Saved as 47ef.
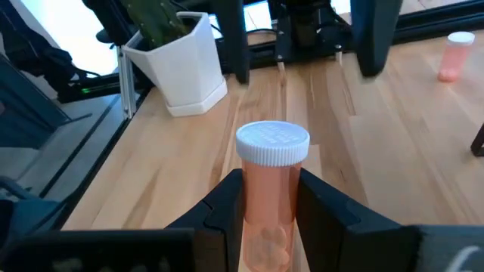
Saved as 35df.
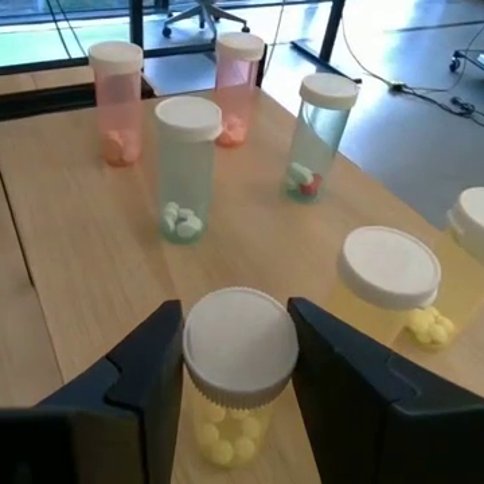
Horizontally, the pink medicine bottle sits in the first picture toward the right.
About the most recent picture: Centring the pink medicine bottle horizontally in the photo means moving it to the right.
